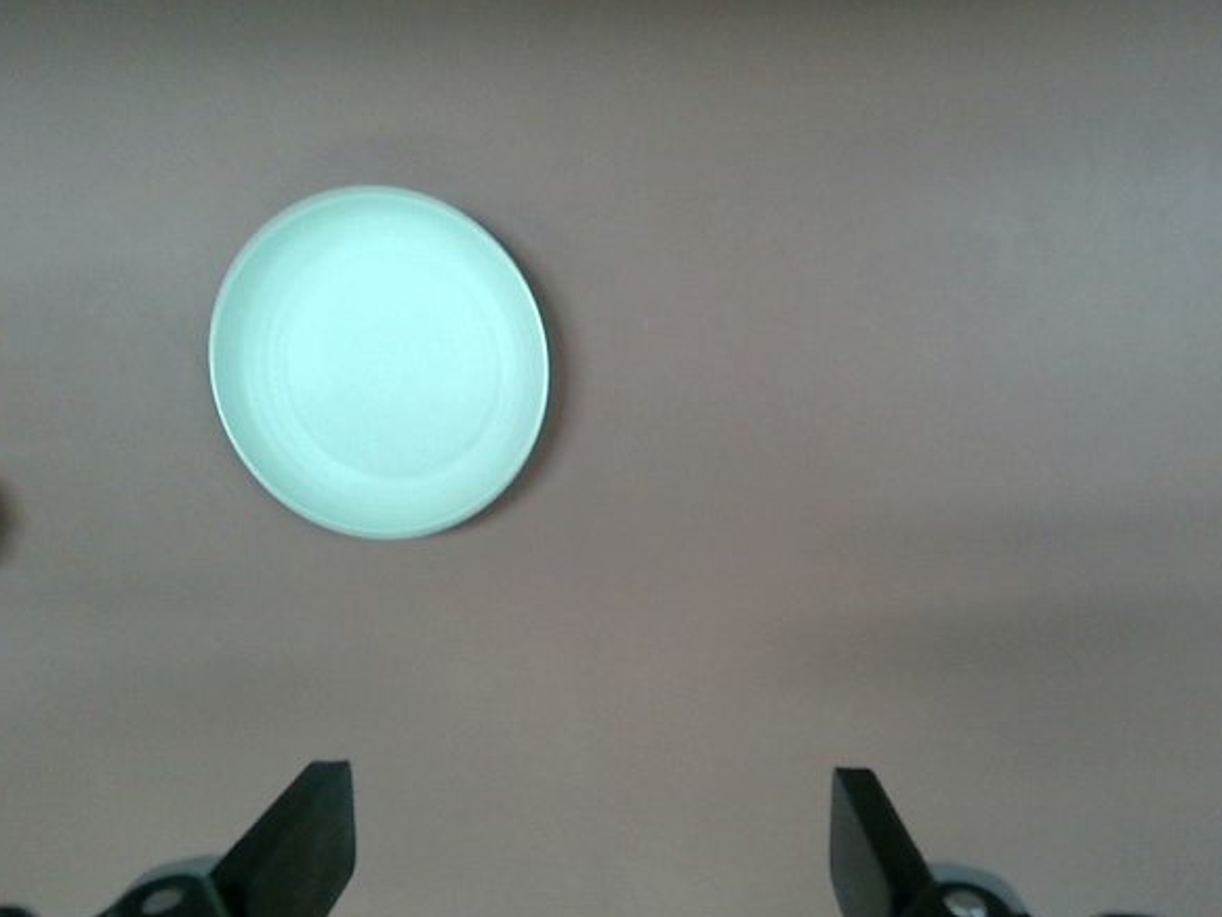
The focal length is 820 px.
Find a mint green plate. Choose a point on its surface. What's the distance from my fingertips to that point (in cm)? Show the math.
Where the fingertips would meet: pixel (599, 785), depth ≈ 16.4 cm
Mint green plate: pixel (379, 358), depth ≈ 55.6 cm
Ahead = object depth − fingertip depth = 55.6 − 16.4 = 39.2 cm
Right of the fingertips ≈ -17.7 cm
Down from the fingertips ≈ -14.9 cm
Total distance = √(ahead² + right² + down²) = √(39.2² + (-17.7)² + (-14.9)²) = 45.5 cm
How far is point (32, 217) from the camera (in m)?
0.55
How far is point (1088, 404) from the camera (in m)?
0.55
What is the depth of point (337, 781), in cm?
14.4
